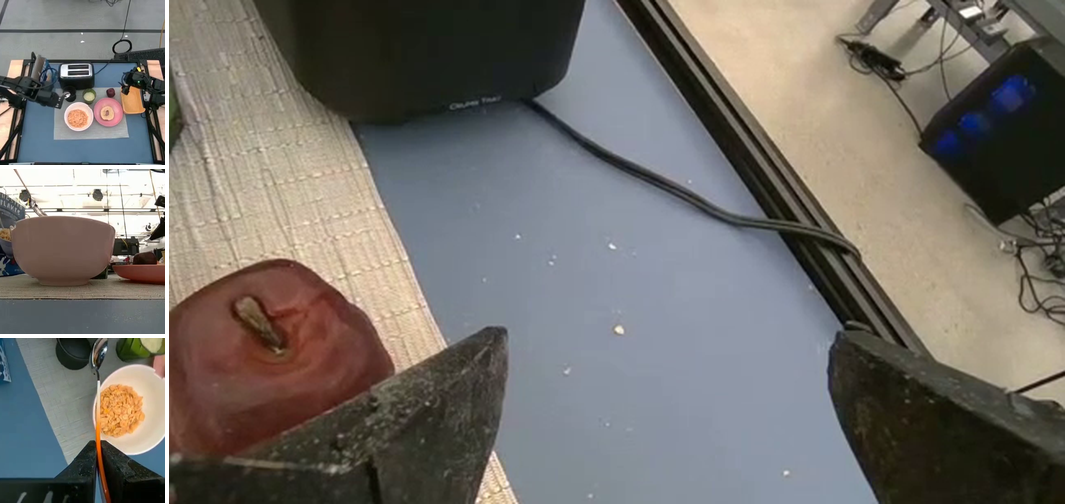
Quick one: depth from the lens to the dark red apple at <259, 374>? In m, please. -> 0.142 meters
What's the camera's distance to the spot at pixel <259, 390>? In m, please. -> 0.140 meters
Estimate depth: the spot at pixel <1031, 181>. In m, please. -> 1.796 meters
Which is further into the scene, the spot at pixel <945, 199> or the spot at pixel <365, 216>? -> the spot at pixel <945, 199>
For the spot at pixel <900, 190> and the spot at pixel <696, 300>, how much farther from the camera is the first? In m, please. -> 1.573 meters
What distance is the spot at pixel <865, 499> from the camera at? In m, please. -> 0.255 meters
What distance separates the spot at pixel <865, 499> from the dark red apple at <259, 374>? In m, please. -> 0.262 meters
